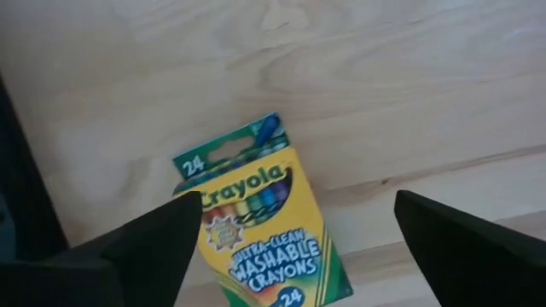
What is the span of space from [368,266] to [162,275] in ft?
0.530

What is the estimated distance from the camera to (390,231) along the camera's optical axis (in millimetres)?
192

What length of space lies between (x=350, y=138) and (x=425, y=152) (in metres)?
0.051

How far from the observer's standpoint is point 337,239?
193 mm

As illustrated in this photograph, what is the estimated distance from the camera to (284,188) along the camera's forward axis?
6.07 inches

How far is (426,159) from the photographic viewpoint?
0.180 meters

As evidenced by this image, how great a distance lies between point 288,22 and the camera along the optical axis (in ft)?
0.529

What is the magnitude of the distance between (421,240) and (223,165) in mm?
111

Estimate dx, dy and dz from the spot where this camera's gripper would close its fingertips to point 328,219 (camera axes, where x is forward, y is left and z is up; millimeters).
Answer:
(80, -26, -24)

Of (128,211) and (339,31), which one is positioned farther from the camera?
(128,211)

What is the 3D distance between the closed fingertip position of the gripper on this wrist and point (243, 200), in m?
0.054

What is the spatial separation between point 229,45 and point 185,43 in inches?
1.01

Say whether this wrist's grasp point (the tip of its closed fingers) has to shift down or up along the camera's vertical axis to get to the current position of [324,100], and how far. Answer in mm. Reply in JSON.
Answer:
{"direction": "up", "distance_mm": 54}

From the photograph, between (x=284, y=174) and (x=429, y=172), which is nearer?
(x=284, y=174)

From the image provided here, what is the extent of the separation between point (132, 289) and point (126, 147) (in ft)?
0.435

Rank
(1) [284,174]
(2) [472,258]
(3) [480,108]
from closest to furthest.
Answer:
(2) [472,258] < (1) [284,174] < (3) [480,108]

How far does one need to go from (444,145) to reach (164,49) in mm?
186

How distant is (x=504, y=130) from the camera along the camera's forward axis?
17.7 centimetres

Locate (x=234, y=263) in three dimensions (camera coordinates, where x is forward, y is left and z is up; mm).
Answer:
(165, 25, -64)

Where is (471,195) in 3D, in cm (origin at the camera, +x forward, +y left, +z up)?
(18.7, -13.4, -2.7)

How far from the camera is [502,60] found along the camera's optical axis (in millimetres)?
167

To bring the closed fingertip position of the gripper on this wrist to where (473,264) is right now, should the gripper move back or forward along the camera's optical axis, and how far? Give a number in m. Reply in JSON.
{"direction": "back", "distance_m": 0.039}

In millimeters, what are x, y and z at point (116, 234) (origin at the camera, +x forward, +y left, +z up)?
(71, 41, -20)

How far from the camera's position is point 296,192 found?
155 mm

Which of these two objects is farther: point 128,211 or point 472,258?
point 128,211

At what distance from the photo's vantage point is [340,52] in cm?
16.5

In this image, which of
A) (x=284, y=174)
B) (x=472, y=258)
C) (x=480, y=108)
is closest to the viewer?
(x=472, y=258)
